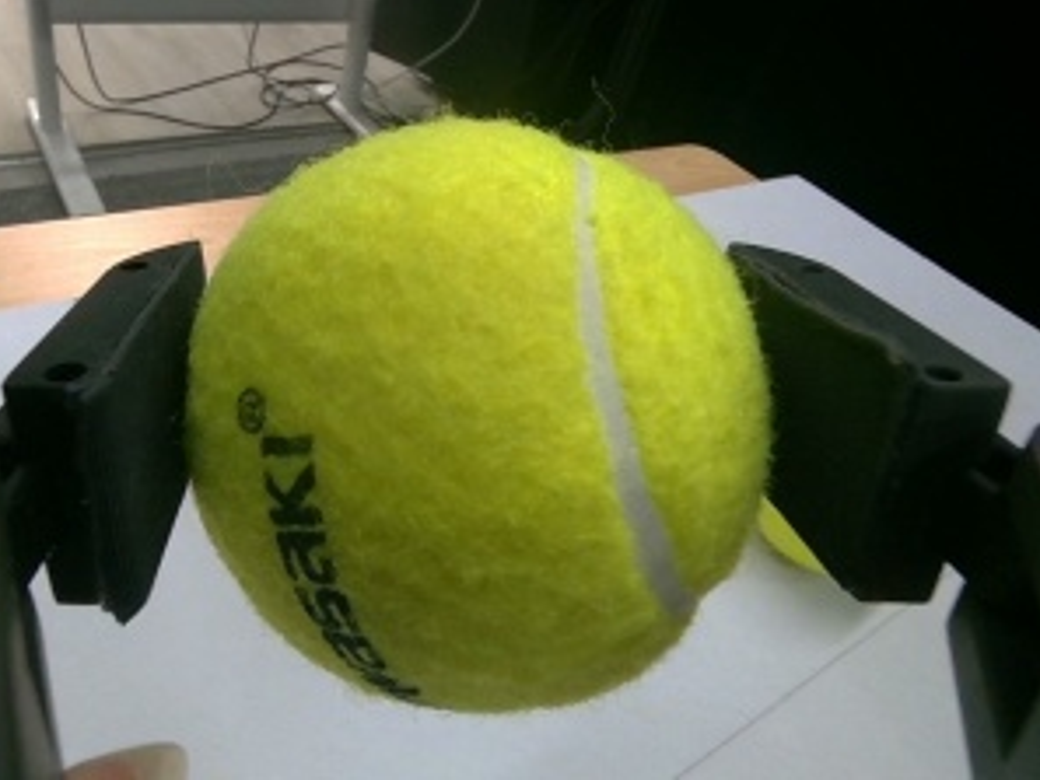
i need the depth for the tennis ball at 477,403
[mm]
Around 60 mm
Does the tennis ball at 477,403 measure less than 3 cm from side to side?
No
